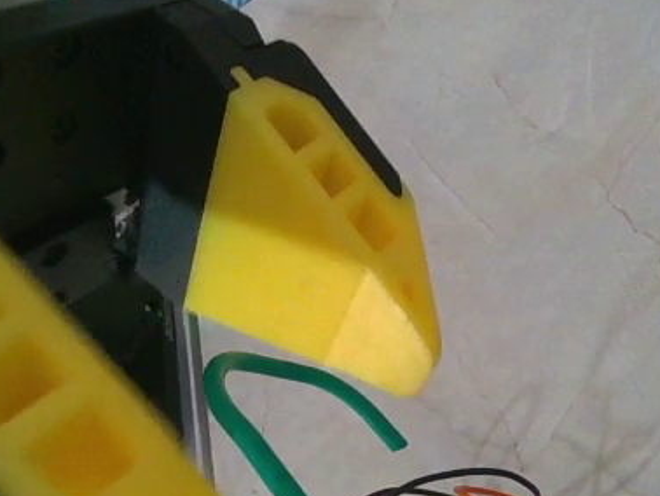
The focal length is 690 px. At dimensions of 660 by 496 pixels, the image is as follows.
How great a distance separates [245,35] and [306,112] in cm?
2.0

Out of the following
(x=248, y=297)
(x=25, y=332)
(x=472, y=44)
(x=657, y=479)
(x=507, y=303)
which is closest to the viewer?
(x=25, y=332)

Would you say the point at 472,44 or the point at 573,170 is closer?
the point at 573,170

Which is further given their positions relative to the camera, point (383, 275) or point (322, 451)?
point (322, 451)

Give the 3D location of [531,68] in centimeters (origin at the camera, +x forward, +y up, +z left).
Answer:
(35.3, 8.9, -10.1)

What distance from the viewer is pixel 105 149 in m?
0.138

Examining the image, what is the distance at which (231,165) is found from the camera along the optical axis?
5.28 inches

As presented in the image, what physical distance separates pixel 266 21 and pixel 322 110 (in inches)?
16.31

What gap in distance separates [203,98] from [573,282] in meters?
0.200

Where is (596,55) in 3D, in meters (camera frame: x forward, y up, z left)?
(0.333, 0.091, -0.127)

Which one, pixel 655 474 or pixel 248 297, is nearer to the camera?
pixel 248 297

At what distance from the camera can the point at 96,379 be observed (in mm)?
84

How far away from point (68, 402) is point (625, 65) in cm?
30.9

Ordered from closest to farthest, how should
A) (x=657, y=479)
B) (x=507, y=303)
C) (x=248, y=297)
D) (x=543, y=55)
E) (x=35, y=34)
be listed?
(x=35, y=34) < (x=248, y=297) < (x=657, y=479) < (x=507, y=303) < (x=543, y=55)

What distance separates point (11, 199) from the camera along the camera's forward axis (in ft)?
0.404

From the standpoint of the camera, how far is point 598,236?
0.286 metres

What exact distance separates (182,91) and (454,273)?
20.7 centimetres

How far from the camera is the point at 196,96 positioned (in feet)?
0.435

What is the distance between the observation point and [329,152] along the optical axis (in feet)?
0.439

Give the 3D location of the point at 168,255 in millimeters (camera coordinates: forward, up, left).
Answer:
(157, -2, 37)

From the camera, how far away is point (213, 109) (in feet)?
0.429

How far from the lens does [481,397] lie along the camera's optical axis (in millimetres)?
280
